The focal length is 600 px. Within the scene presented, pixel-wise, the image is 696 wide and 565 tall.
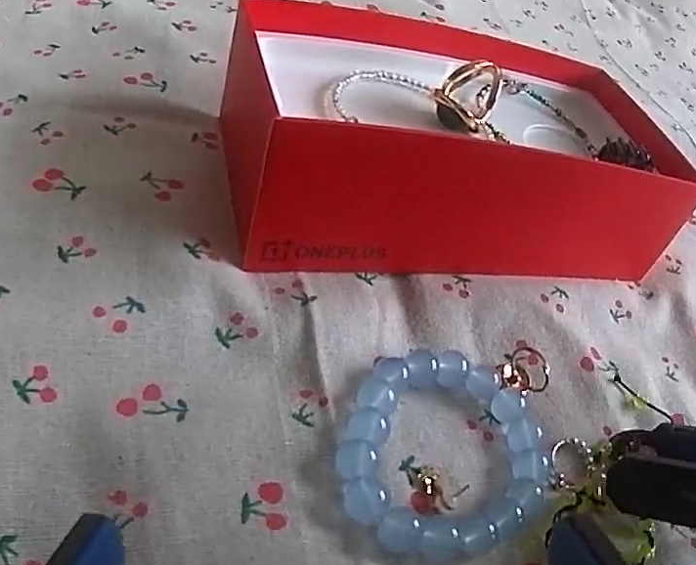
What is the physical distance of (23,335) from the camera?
0.149 m

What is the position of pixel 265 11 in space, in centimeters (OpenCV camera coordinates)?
(-3.0, -10.5, 21.3)

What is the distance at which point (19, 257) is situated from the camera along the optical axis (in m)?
0.164

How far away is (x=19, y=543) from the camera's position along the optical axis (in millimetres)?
116

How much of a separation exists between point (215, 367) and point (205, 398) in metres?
0.011

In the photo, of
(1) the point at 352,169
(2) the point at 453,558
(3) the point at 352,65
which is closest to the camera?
(2) the point at 453,558

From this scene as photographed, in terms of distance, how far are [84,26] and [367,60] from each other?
0.472ft

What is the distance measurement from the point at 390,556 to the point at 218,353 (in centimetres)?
7.3

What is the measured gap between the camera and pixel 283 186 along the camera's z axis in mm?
168

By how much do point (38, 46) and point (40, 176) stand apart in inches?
4.09

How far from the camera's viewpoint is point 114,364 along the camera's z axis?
153mm

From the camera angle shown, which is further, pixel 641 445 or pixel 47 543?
pixel 641 445

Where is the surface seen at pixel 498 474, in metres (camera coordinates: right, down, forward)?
(0.044, 0.055, 0.165)

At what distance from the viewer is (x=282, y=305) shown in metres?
0.183

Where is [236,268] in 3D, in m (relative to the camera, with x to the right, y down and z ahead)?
(-0.035, -0.005, 0.187)

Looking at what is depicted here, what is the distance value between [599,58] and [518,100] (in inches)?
9.33

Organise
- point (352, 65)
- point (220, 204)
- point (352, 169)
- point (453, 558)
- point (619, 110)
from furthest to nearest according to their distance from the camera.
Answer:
point (619, 110)
point (352, 65)
point (220, 204)
point (352, 169)
point (453, 558)

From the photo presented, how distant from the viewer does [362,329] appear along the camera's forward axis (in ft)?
0.613

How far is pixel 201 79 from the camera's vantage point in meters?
0.247

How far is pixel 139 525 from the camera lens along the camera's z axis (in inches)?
5.02

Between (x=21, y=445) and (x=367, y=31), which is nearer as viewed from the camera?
(x=21, y=445)

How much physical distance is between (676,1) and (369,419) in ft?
2.018

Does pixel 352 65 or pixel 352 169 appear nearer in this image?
pixel 352 169
